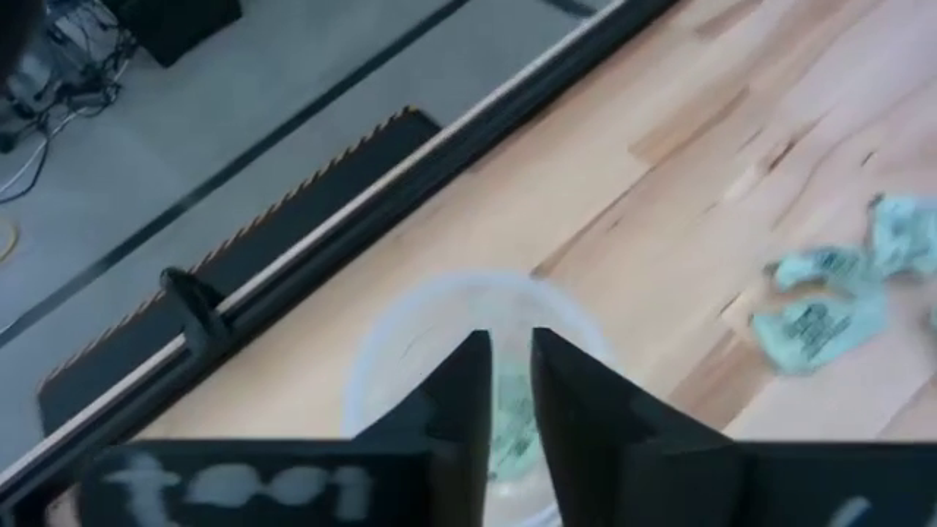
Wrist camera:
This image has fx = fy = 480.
Query: How far is it from the fingertips to the pale green Stevia packet near (507,417) in centimeters? Just the number.
Result: 15.6
